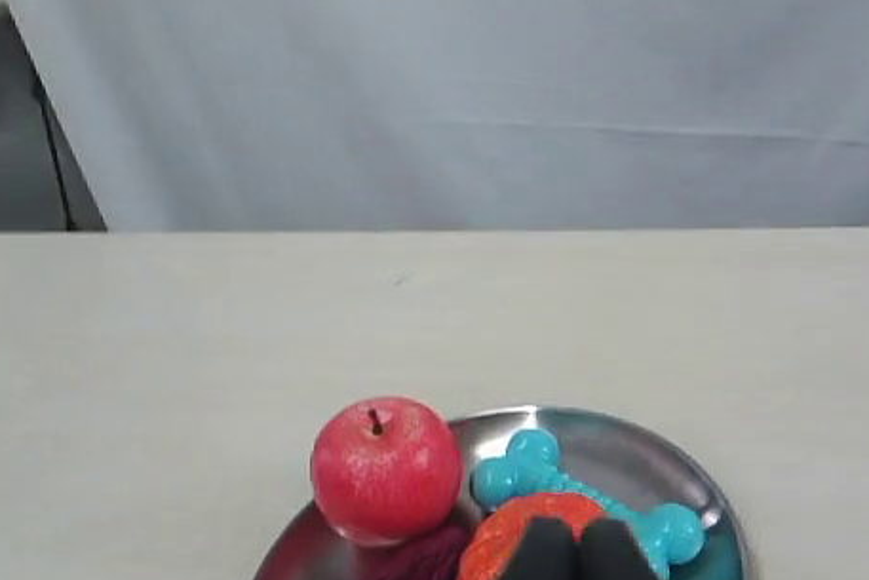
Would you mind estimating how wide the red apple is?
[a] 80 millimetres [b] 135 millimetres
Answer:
a
